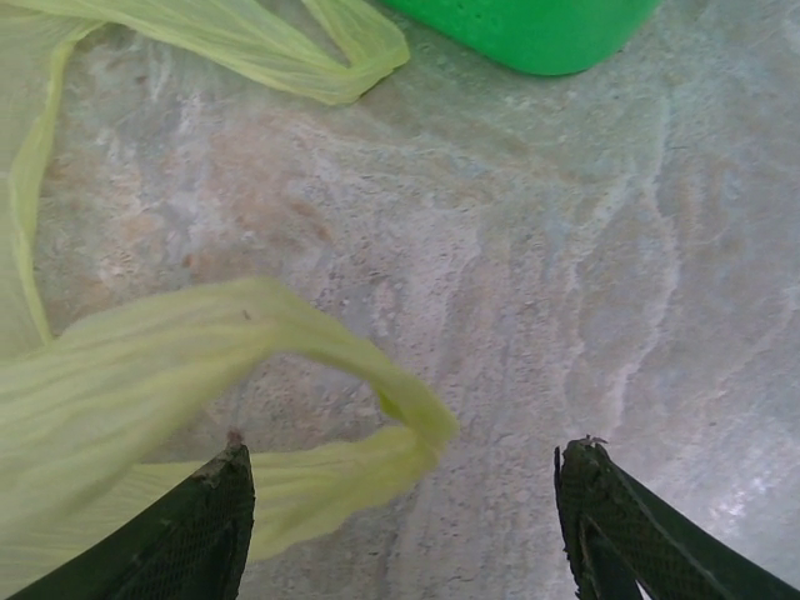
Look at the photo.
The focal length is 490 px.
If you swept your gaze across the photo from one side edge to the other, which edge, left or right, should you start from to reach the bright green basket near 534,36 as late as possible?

left

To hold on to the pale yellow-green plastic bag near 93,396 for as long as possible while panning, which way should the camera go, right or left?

left

